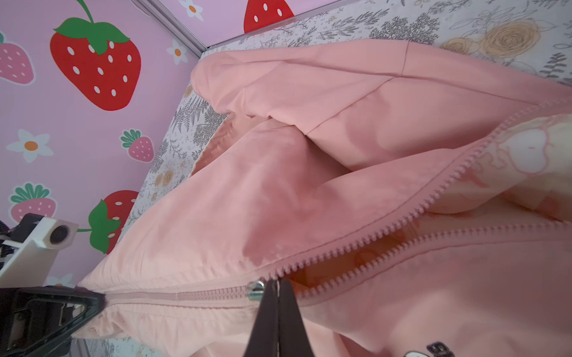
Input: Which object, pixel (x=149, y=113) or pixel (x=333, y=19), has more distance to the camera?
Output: Pixel (x=149, y=113)
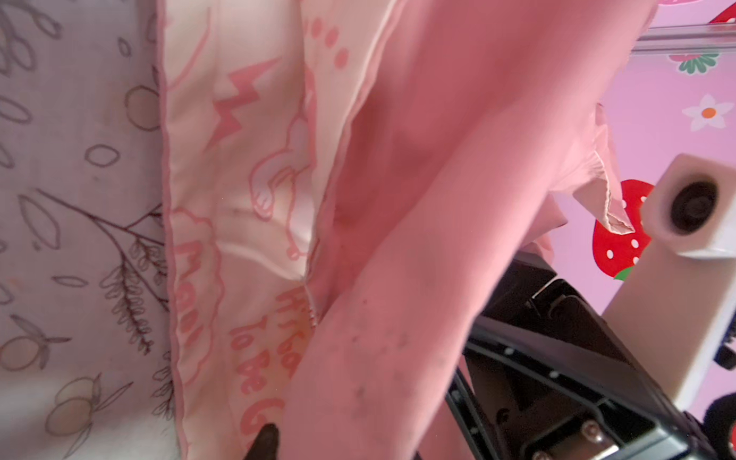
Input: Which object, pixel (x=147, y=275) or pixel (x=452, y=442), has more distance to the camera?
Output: Pixel (x=452, y=442)
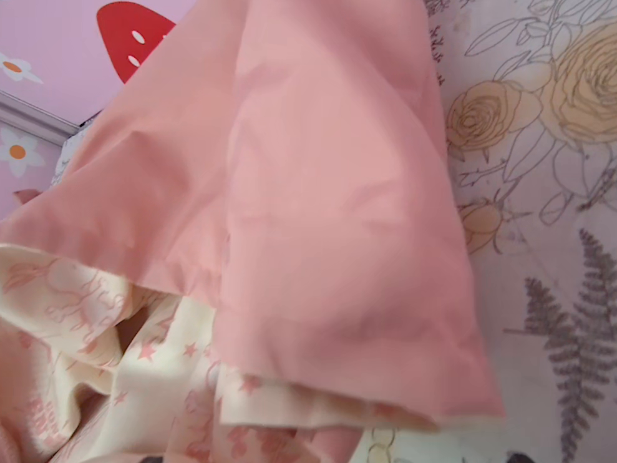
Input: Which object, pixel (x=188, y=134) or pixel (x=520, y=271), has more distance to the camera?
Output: Pixel (x=188, y=134)
